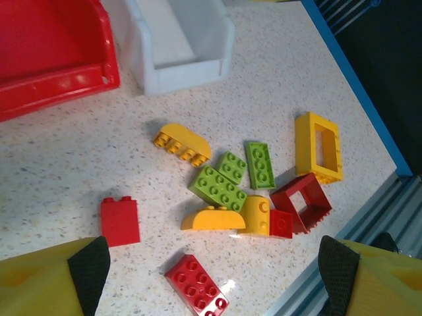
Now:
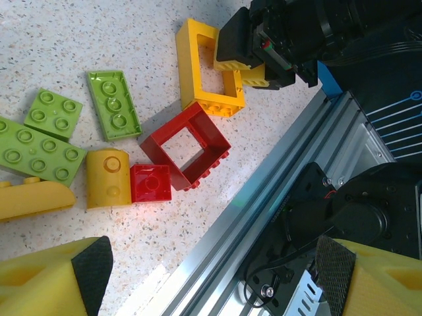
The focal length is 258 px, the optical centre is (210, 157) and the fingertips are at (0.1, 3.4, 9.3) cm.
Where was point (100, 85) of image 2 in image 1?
[253, 151]
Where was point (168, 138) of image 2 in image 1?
[290, 194]
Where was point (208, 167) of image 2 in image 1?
[315, 220]
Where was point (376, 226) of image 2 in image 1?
out of view
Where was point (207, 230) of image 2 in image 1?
[305, 268]
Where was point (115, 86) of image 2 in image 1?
[261, 153]
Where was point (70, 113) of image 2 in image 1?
[242, 169]
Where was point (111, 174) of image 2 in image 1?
[262, 213]
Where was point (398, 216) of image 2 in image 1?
out of view
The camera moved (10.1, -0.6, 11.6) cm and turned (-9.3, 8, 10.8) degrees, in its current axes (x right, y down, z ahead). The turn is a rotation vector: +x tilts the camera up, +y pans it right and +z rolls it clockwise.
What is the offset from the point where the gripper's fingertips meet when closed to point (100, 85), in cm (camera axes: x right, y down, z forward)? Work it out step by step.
Match in image 1: (253, 151)
Lens distortion: small
With the camera's turn undone = (253, 151) rotated by (9.3, -8, -10.8) degrees = (211, 104)
Shift in x = 211 - 100 = 111 px
Pixels from centre = 211 - 210 = 1 px
Depth = (focal length * move right - pixels from centre * move ahead) / shift = (258 * 10.1 - 1 * 11.6) / 111 = (2605.8 - 11.6) / 111 = 2594.2 / 111 = 23.4 cm
Right of the camera = (x - centre x) * depth / focal length = (100 - 210) * 23.4 / 258 = -10.0 cm
Down from the camera = (y - centre y) * depth / focal length = (85 - 157) * 23.4 / 258 = -6.5 cm
From the fingertips = (right, down, depth) - fingertips = (-10.0, -6.5, 23.4) - (0.1, 3.4, 9.3) = (-10.1, -9.9, 14.1) cm
Between the fingers? no
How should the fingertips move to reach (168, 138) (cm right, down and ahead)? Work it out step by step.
Match in image 1: (290, 194)
Lens distortion: small
With the camera's turn undone = (290, 194) rotated by (9.3, -8, -10.8) degrees = (253, 140)
Shift in x = 253 - 168 = 85 px
Pixels from centre = 253 - 210 = 43 px
Depth = (focal length * move right - pixels from centre * move ahead) / shift = (258 * 10.1 - 43 * 11.6) / 85 = (2605.8 - 498.8) / 85 = 2107 / 85 = 24.8 cm
Right of the camera = (x - centre x) * depth / focal length = (168 - 210) * 24.8 / 258 = -4.0 cm
Down from the camera = (y - centre y) * depth / focal length = (138 - 157) * 24.8 / 258 = -1.8 cm
From the fingertips = (right, down, depth) - fingertips = (-4.0, -1.8, 24.8) - (0.1, 3.4, 9.3) = (-4.1, -5.2, 15.5) cm
Between the fingers? no
